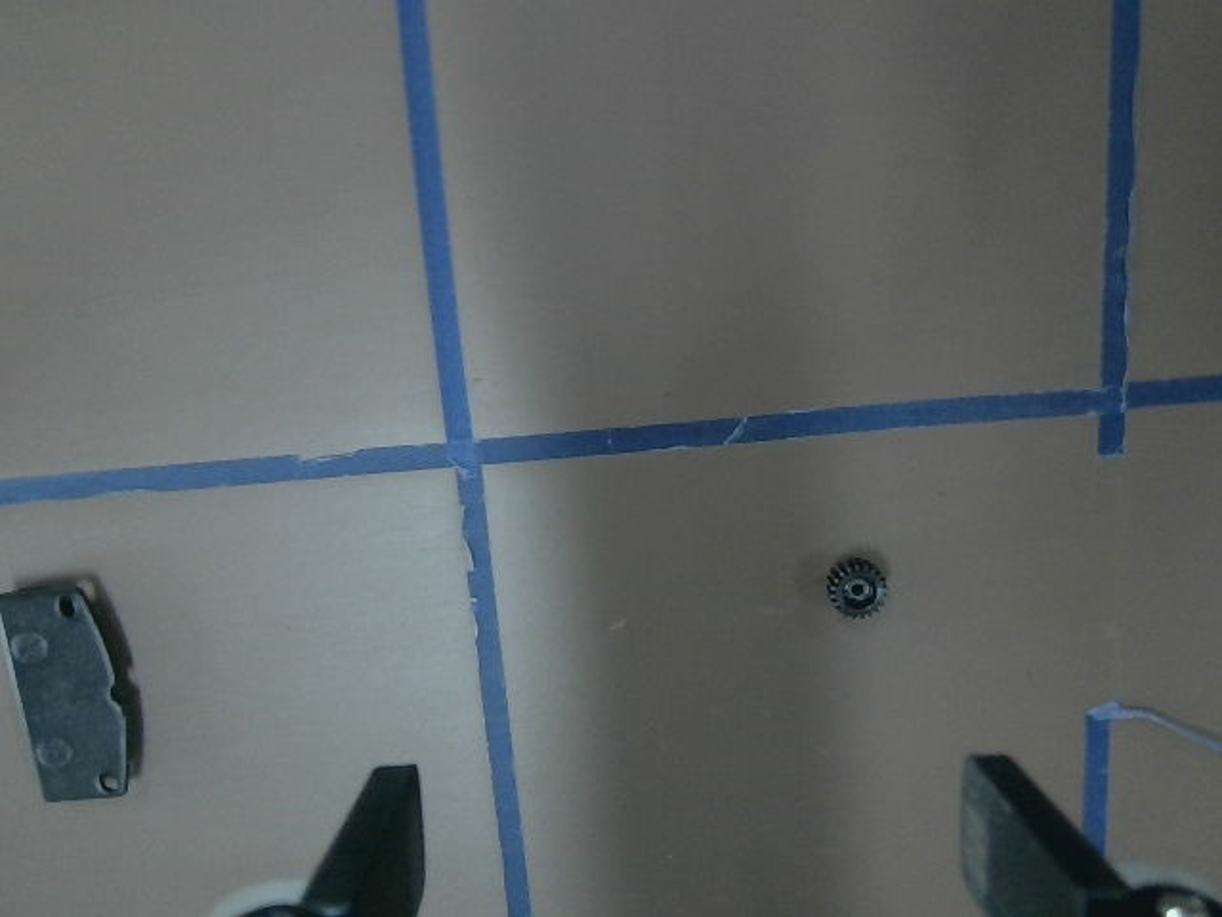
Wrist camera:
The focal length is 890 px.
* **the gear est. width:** 0.02 m
